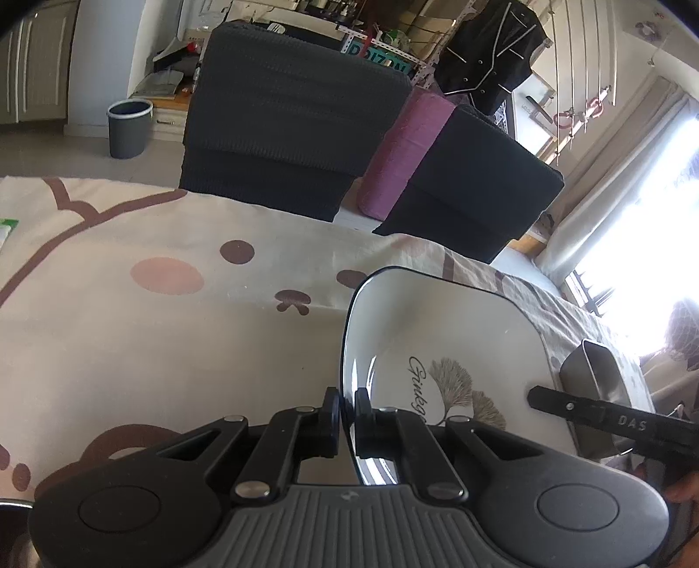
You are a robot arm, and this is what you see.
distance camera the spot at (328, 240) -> roughly 27.9 centimetres
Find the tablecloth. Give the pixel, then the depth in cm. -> (153, 315), 17.8 centimetres
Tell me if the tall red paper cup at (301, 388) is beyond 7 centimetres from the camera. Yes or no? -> tall red paper cup not found
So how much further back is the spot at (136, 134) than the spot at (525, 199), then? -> roughly 39.2 centimetres
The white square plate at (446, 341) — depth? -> roughly 21.4 centimetres
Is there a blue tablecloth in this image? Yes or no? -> no
